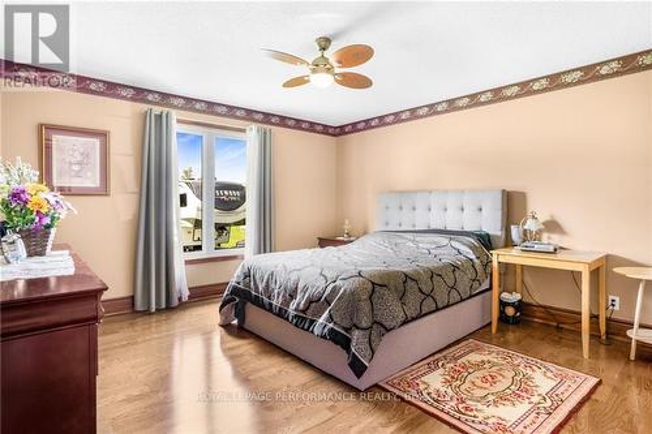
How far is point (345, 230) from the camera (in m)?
5.289
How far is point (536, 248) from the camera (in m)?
3.086
